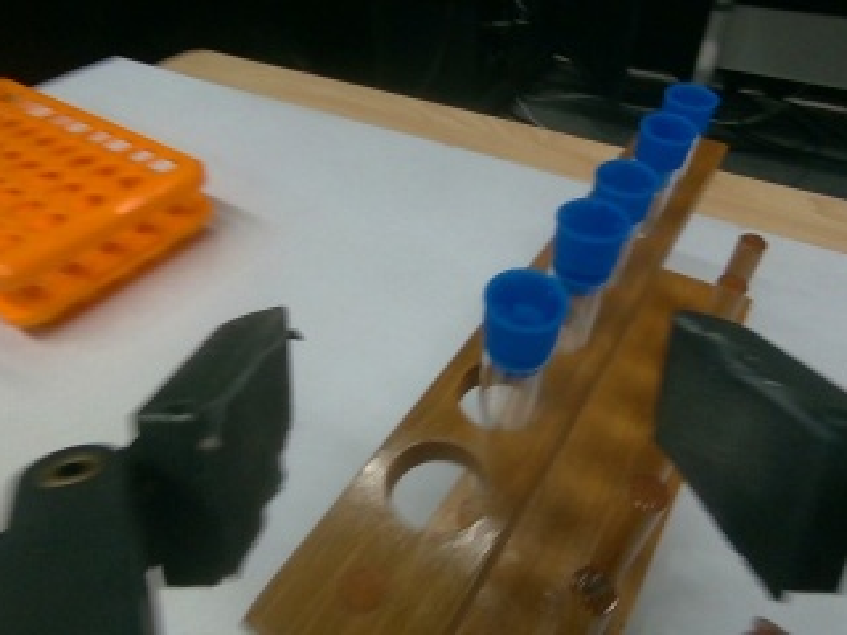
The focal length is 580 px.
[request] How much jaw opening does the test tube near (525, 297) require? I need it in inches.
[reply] ~0.5 in
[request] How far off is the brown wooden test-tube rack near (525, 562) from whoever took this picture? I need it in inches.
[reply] ~7.3 in
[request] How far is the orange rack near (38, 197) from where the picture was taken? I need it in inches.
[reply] ~11.8 in
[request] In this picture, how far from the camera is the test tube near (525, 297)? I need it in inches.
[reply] ~4.5 in
